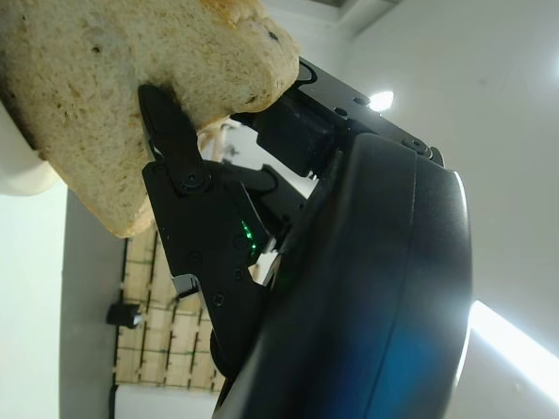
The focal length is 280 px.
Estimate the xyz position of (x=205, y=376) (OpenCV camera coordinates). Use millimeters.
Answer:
(-622, 1408, 2423)

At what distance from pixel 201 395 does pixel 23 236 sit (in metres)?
2.635

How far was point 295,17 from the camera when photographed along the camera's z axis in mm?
3899

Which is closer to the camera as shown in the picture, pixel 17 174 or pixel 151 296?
pixel 17 174

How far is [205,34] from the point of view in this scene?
96mm

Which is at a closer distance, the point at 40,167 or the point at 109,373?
the point at 40,167

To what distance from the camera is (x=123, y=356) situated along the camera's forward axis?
2365 mm

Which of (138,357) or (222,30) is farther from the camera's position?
(138,357)

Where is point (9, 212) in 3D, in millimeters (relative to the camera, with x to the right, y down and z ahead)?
(-323, 4, 326)

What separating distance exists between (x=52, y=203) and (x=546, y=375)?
1.890 metres

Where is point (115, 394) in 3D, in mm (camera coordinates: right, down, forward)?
(-1396, 1581, 2400)

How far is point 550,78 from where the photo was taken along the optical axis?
169.9 centimetres

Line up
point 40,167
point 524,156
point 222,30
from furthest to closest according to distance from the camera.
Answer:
1. point 524,156
2. point 40,167
3. point 222,30

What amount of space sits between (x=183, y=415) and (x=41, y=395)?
254.4 cm

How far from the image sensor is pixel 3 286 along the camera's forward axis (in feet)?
1.105

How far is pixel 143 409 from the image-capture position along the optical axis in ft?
7.995

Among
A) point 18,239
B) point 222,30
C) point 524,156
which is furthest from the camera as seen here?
point 524,156

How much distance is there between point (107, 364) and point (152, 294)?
0.679 metres

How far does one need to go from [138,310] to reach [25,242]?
2.215 m

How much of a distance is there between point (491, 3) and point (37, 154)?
309.3cm

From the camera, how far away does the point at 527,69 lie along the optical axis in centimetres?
183.9

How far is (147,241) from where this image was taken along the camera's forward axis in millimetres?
2247

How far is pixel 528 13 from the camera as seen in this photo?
1851mm
